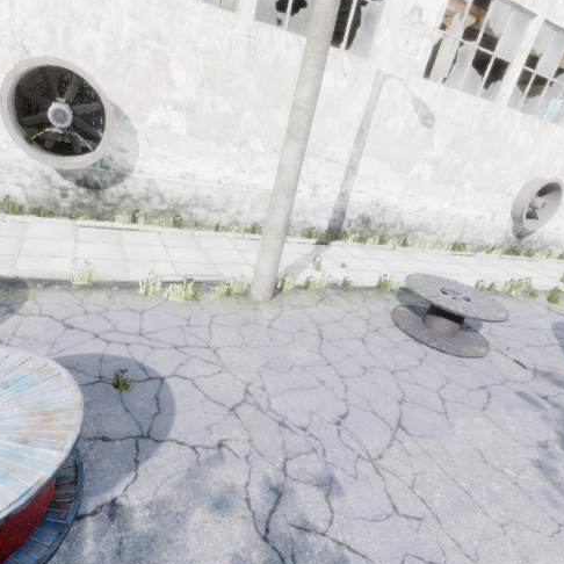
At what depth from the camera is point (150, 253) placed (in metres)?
8.60

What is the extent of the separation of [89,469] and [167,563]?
1.19 metres

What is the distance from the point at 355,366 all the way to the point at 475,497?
2.43m

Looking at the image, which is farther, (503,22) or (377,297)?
(503,22)

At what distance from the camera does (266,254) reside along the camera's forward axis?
7.28 meters

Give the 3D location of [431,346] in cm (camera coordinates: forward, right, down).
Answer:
(748, 293, 130)

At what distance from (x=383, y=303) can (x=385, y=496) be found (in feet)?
18.2

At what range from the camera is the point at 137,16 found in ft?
27.7

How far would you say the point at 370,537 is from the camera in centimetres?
352

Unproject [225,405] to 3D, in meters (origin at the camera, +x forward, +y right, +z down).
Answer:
(4.66, -0.73, 1.60)

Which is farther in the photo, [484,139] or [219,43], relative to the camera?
[484,139]

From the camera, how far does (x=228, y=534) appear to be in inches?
126

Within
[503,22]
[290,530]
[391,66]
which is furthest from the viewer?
[503,22]

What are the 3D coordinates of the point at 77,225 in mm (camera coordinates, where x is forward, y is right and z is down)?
(9106, -5155, -1394)

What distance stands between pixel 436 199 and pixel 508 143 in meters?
3.46

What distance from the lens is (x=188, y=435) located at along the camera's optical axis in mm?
4082

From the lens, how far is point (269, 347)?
6.14 metres

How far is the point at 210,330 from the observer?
20.3 ft

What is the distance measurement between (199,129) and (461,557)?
33.2 feet

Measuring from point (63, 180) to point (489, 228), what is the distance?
642 inches

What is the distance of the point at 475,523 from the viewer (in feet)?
13.0

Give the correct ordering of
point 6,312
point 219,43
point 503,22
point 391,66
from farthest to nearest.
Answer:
point 503,22 > point 391,66 > point 219,43 > point 6,312

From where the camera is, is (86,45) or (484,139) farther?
(484,139)
